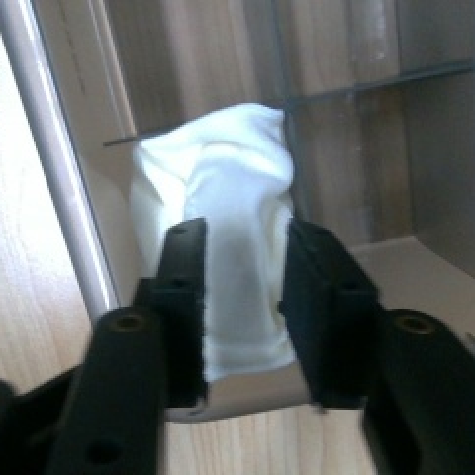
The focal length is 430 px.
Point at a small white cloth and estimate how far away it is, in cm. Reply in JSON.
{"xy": [214, 169], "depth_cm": 12.3}
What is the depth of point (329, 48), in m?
0.173
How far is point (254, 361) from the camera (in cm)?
12.0
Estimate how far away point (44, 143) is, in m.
0.103
